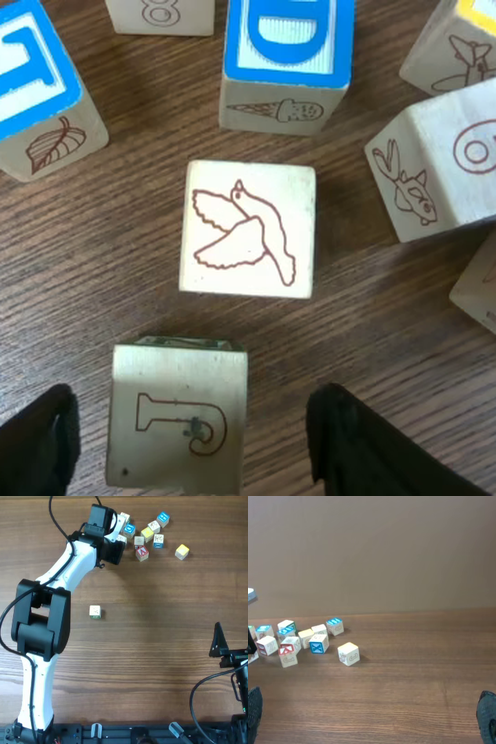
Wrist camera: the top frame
1. remaining gripper advance to the bird cube at (248, 229)? [cm] Number only.
2.0
2. My fingers vs the bird cube at (248, 229): how far apart, left to right? [cm]
1.2 to the right
